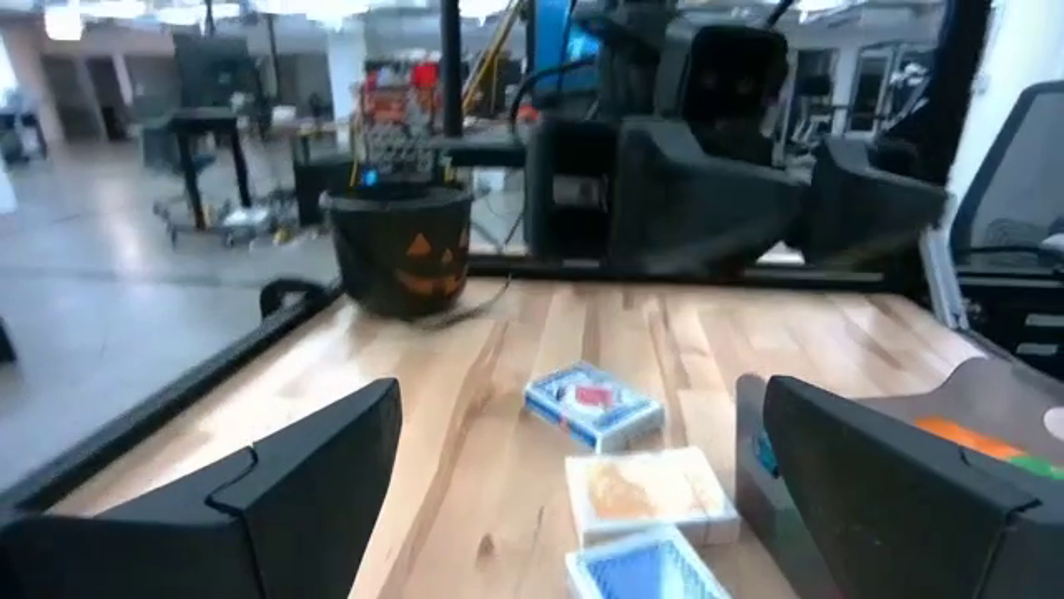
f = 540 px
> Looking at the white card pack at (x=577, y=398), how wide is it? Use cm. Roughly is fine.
about 9 cm
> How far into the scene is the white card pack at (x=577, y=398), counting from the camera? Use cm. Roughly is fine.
about 42 cm
